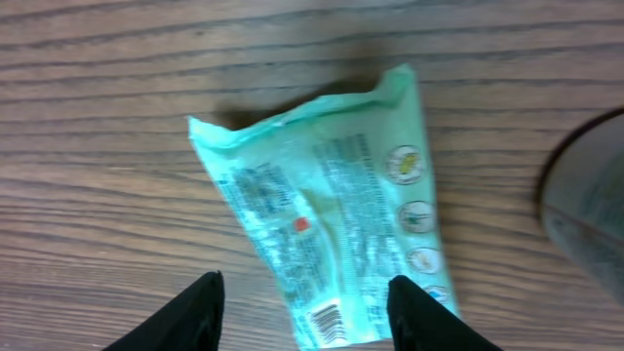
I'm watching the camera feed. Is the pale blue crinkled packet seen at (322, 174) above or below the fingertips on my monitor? above
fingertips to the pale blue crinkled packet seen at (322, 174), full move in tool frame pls 0.004 m right, 0.025 m up, 0.030 m forward
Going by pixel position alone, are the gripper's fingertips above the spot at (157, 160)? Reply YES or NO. NO
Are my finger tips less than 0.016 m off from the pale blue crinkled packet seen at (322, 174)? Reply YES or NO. NO
